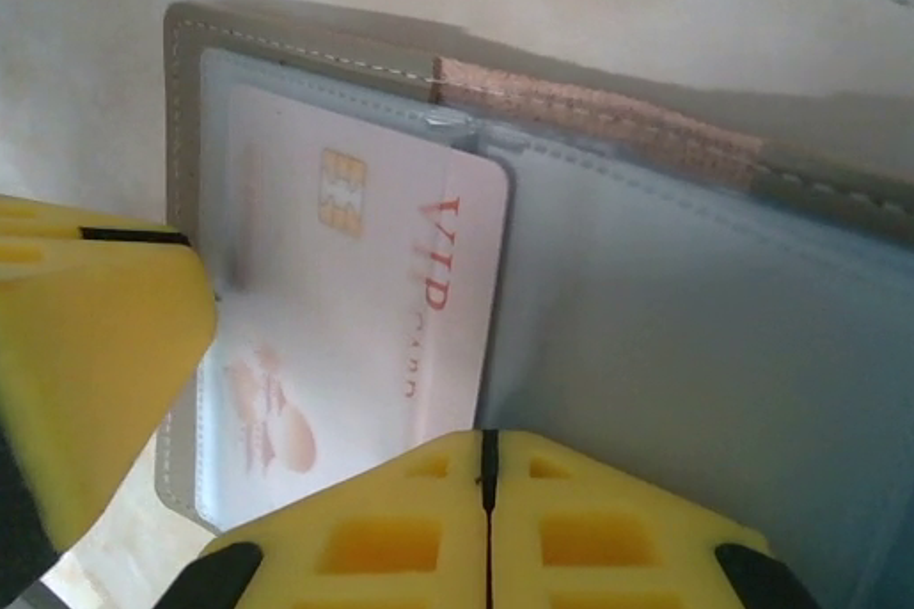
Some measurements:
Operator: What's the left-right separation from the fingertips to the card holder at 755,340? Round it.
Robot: Roughly 3 cm right.
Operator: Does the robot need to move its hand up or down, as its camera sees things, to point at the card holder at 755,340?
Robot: Up.
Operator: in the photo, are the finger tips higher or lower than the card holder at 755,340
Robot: In the photo, the finger tips appear lower than the card holder at 755,340.
